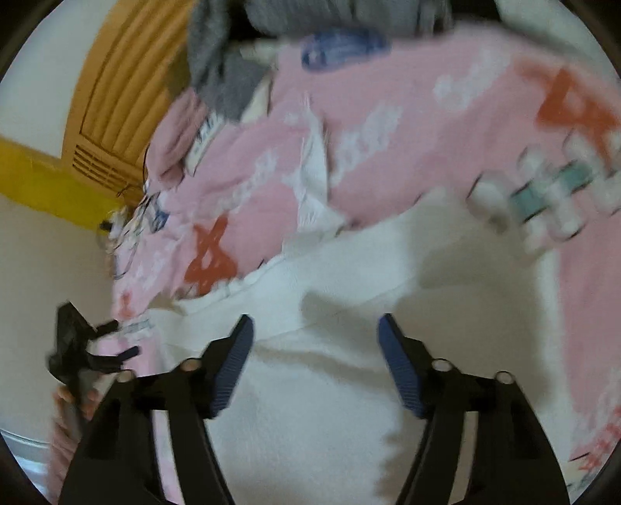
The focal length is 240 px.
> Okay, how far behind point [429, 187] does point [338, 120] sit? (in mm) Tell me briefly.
Looks like 63 millimeters.
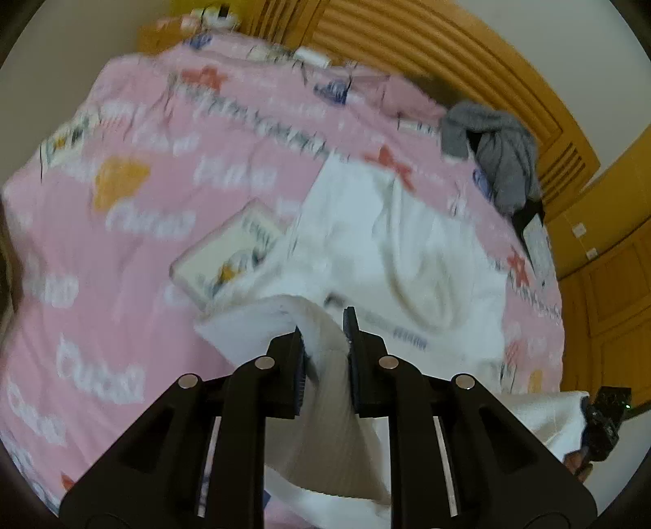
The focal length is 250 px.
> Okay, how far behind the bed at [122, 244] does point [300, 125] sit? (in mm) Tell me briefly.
Looks like 250 millimeters.
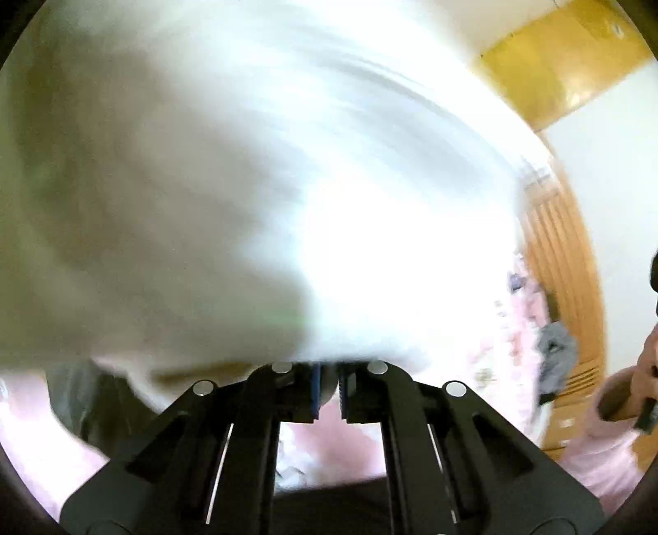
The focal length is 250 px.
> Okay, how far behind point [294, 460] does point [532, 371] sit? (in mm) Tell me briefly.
Looks like 617 millimeters.
